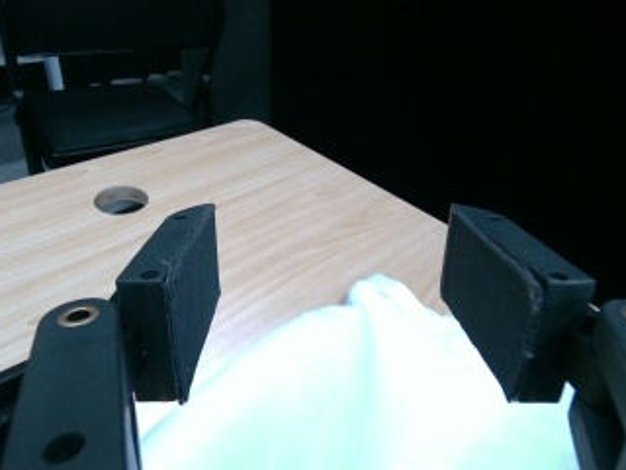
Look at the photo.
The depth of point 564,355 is 7.3 centimetres.
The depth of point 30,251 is 32.8 centimetres.
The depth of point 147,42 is 89.9 centimetres.
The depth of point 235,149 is 51.8 centimetres.
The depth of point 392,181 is 108.7 centimetres.
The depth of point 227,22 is 118.3 centimetres.
